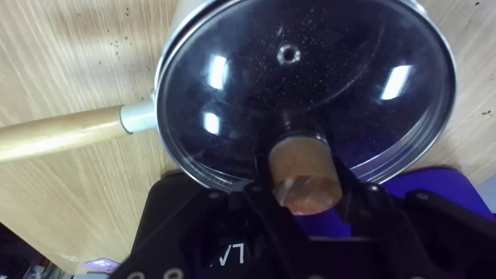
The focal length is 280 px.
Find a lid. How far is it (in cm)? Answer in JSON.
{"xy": [340, 62], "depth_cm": 14.5}
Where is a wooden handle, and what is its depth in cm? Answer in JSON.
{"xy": [61, 133], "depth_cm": 20.6}
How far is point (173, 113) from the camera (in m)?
0.16
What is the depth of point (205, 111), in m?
0.16
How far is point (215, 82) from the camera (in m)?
0.15
